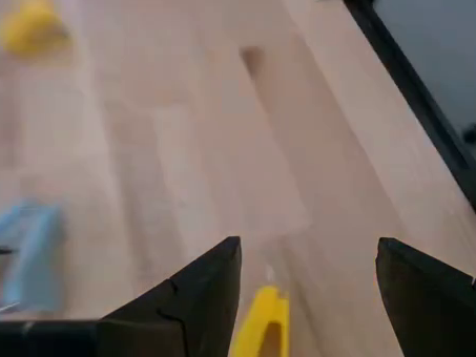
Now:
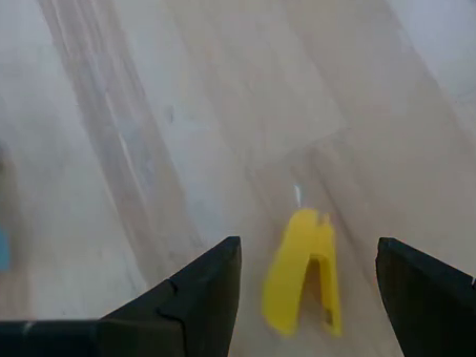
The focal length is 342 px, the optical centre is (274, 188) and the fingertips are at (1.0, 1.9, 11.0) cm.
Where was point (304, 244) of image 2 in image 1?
[266, 311]
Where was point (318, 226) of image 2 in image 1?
[279, 298]
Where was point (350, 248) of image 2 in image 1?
[306, 323]
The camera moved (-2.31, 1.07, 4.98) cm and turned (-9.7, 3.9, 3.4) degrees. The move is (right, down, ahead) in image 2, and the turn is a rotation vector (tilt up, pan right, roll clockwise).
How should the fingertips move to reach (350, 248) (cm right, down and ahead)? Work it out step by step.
Same point in image 1: (306, 323)
Lens distortion: small
With the camera's turn undone = (306, 323) rotated by (9.7, -3.9, -3.4) degrees = (287, 258)
Shift in x = 287 - 350 = -63 px
Pixels from centre = 287 - 274 = 13 px
Depth = (focal length * move right - pixels from centre * move ahead) / shift = (342 * (-2.31) - 13 * 4.98) / (-63) = (-790.02 - 64.74) / (-63) = -854.76 / (-63) = 13.6 cm
Right of the camera = (x - centre x) * depth / focal length = (350 - 274) * 13.6 / 342 = 3.0 cm
Down from the camera = (y - centre y) * depth / focal length = (248 - 188) * 13.6 / 342 = 2.4 cm
From the fingertips = (right, down, depth) - fingertips = (3.0, 2.4, 13.6) - (1.0, 1.9, 11.0) = (2.0, 0.5, 2.6) cm
If I closed now, would that point be between the fingertips? no
